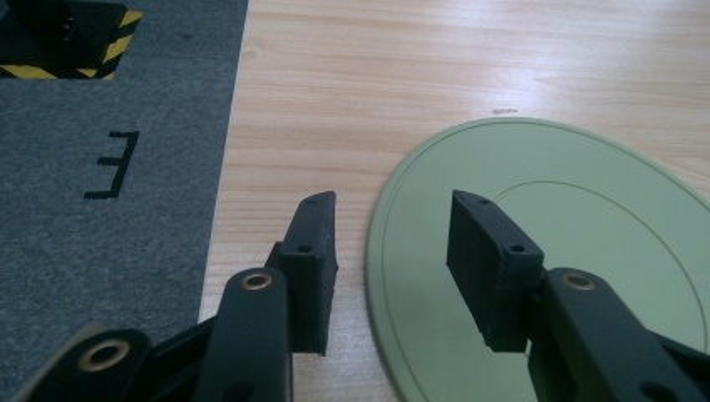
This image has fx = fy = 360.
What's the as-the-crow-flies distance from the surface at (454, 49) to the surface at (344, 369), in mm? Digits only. 179
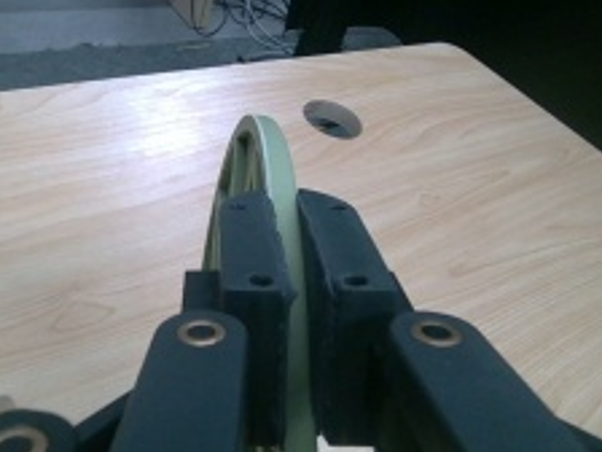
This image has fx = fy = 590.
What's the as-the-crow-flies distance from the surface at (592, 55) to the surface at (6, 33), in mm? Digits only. 1283
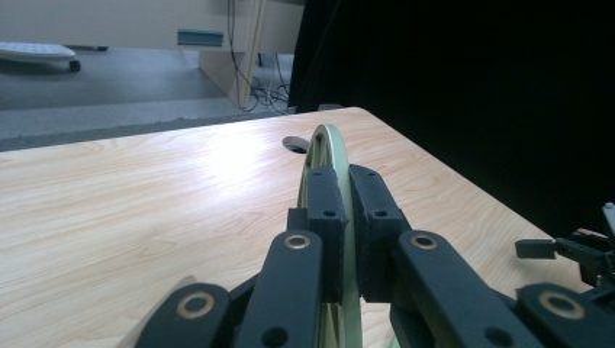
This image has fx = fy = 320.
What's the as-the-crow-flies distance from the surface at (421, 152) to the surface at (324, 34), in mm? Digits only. 1022
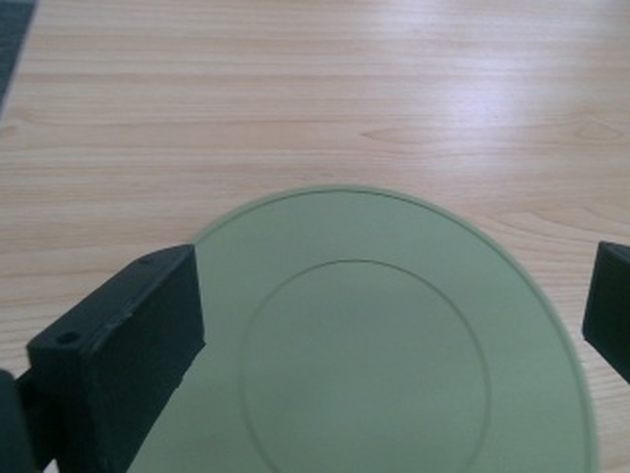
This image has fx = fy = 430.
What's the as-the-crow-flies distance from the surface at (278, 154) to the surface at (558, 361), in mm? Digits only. 143
